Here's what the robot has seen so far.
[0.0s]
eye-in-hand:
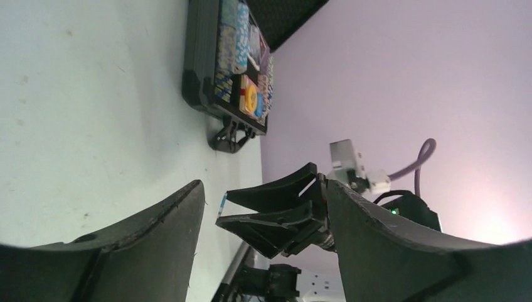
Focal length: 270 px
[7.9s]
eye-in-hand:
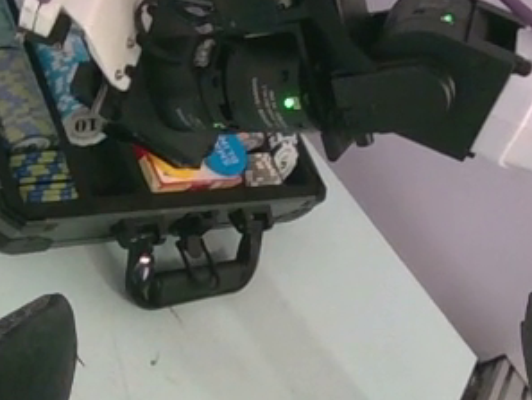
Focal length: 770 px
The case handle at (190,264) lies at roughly 60 centimeters from the camera.
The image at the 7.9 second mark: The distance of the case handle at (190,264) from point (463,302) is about 41 centimeters.
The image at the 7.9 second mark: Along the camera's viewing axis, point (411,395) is 74 centimeters out.
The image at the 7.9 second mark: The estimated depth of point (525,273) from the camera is 84 centimeters.
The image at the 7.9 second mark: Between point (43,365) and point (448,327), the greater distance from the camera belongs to point (448,327).
